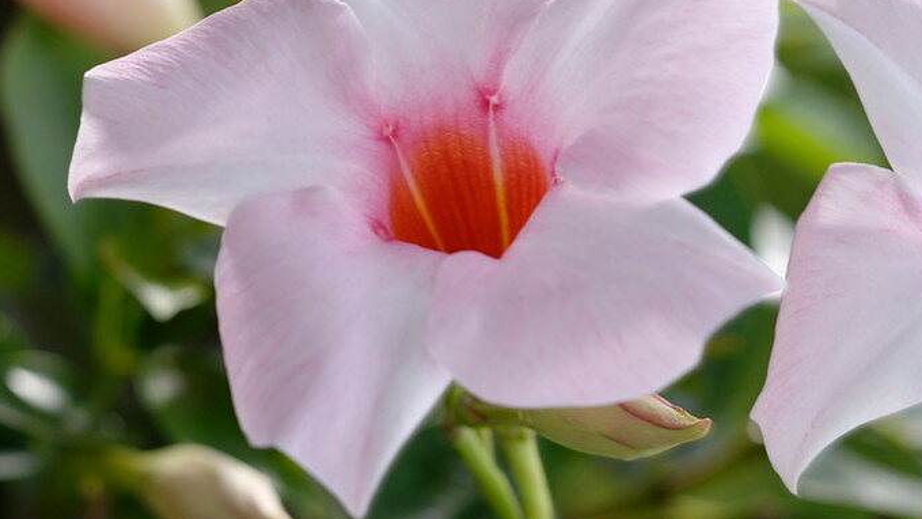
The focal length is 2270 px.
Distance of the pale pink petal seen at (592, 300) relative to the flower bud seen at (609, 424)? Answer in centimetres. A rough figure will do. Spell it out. Two centimetres
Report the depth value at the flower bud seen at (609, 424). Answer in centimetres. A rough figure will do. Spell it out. Twenty-four centimetres
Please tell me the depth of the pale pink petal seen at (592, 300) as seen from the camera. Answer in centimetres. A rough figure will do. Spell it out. Twenty-two centimetres
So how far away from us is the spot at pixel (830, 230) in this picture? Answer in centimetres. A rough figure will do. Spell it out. Twenty-three centimetres
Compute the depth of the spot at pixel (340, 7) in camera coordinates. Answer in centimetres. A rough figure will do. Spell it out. Twenty-four centimetres
